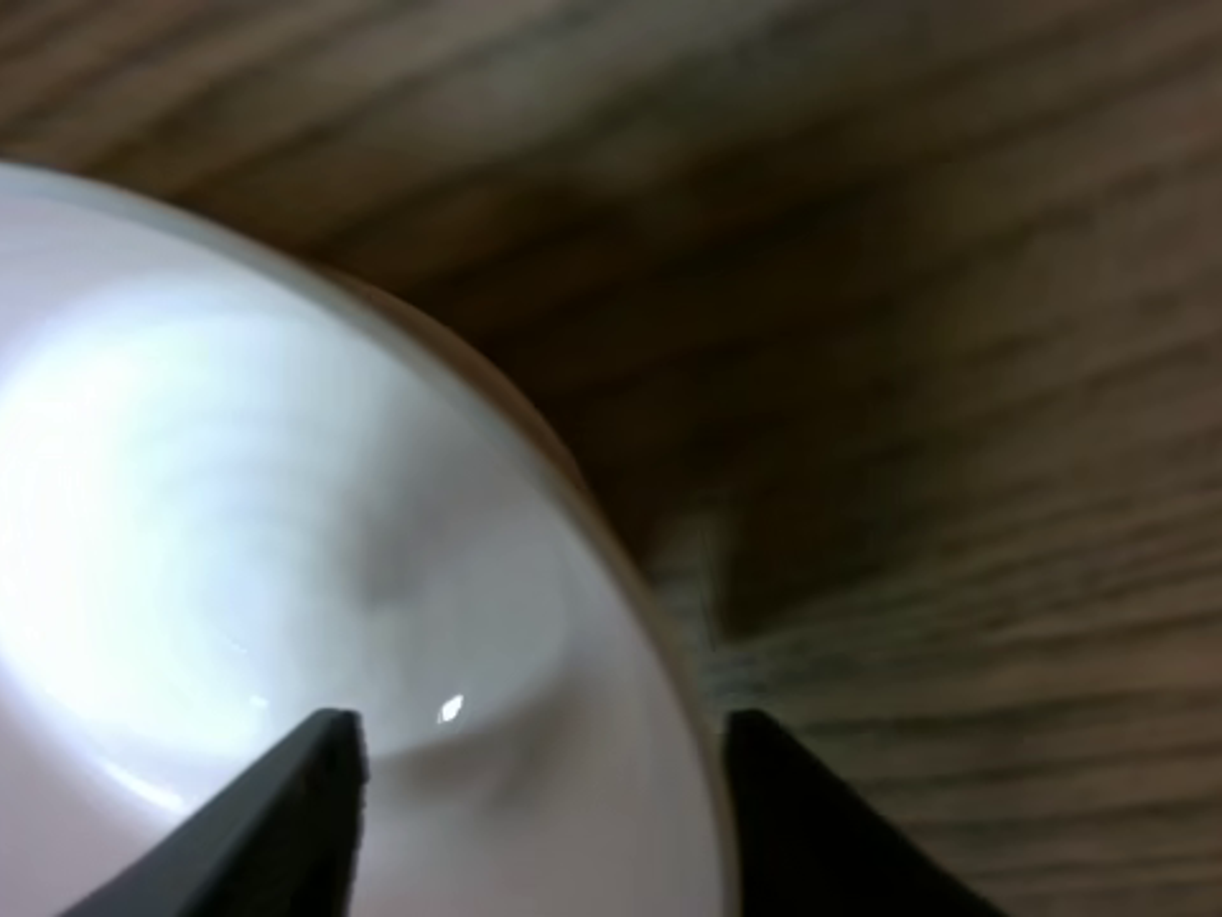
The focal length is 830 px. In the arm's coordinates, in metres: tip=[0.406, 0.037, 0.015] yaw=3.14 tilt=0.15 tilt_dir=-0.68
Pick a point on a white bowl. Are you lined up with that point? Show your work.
White bowl: pixel (141, 513)
Spot straight below the gripper: (547, 641)
Gap right in the image ≈ -0.062 m
Gap up in the image ≈ 0.015 m
Image right, in the arm's axes = (cos(yaw), sin(yaw)) = (cos(3.14), sin(3.14)) = (-1.000, 0.002)
Image up, in the arm's axes = (-sin(yaw), cos(yaw)) = (-0.002, -1.000)
Move = gap right × image right + gap up × image up = -0.062 × (-1.000, 0.002) + 0.015 × (-0.002, -1.000) = (0.062, -0.015) m
Goal = tip + move = (0.406, 0.037) + (0.062, -0.015) = (0.468, 0.022) m
Distance to move = √(0.062² + (-0.015)²) = 0.064 m
Lined up (within 0.02 m)? 0.064 ≥ 0.02, so no
